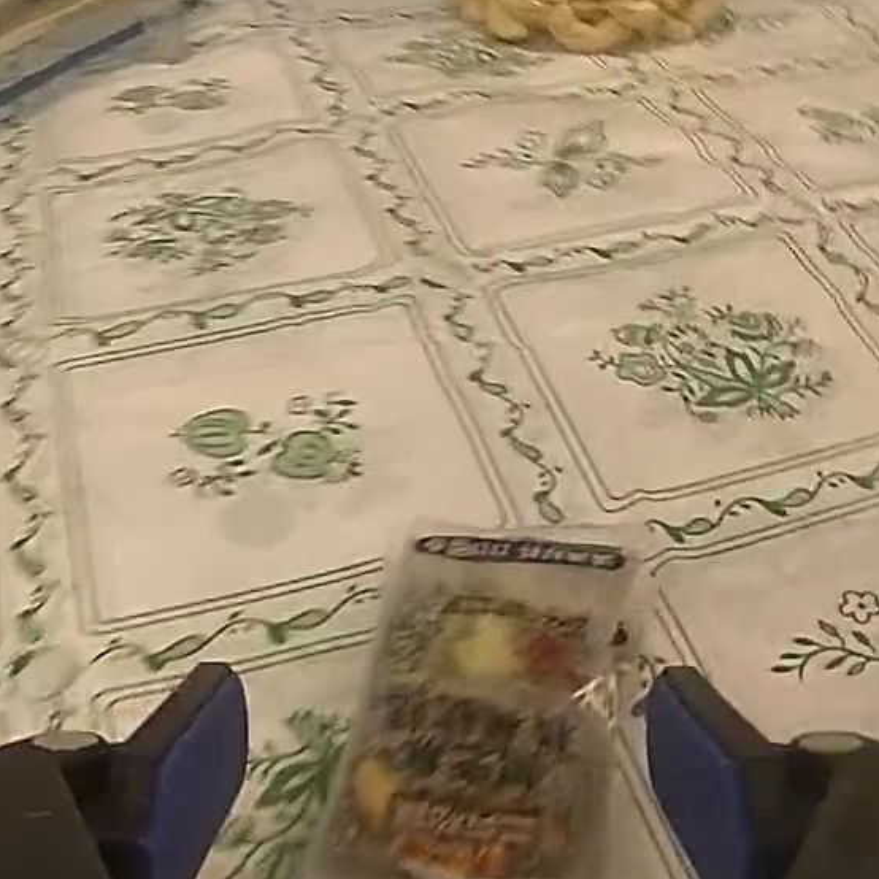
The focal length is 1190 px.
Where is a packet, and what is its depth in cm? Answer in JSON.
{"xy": [457, 848], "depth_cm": 15.4}
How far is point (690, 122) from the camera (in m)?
0.349
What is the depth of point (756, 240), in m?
0.297
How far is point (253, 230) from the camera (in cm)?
30.2
